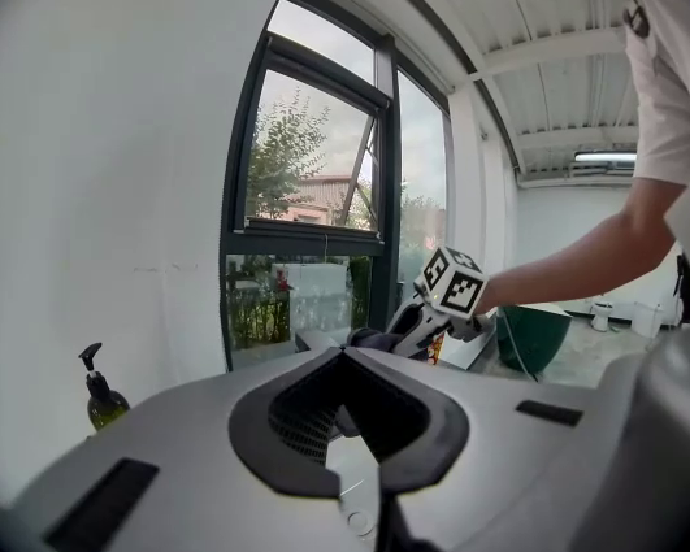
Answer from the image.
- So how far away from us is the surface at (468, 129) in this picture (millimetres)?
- 1185 millimetres.
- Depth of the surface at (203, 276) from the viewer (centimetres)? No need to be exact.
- 30 centimetres.
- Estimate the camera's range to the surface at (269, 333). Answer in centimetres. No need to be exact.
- 86 centimetres.
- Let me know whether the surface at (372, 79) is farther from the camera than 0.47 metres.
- Yes.
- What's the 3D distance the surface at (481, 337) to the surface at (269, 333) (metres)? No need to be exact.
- 1.85 metres.
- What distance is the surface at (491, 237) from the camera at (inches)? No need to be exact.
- 78 inches.
